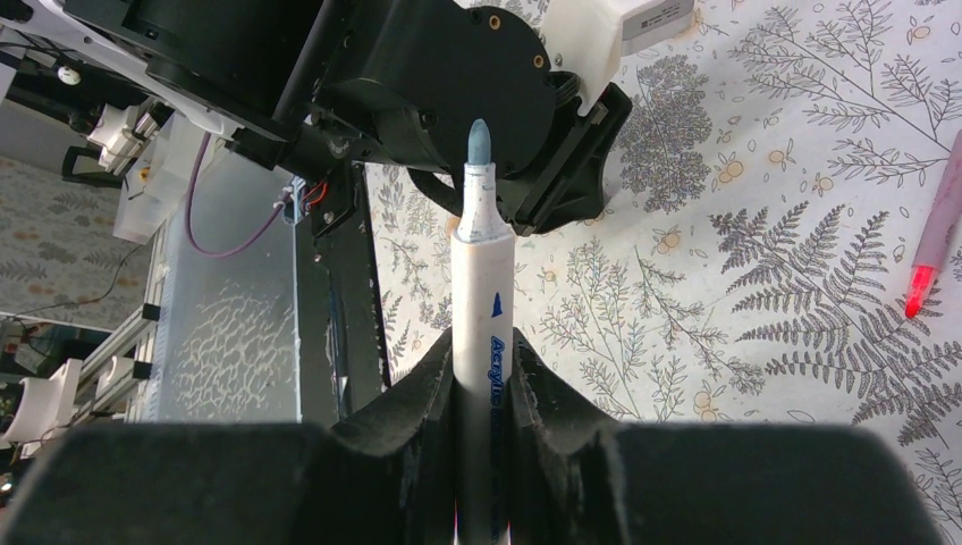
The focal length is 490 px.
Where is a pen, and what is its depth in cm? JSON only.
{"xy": [482, 239], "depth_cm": 9.0}
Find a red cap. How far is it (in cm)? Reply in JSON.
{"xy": [923, 273], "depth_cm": 23.6}
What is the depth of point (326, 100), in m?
0.187
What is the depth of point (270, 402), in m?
0.545
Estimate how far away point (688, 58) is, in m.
0.364
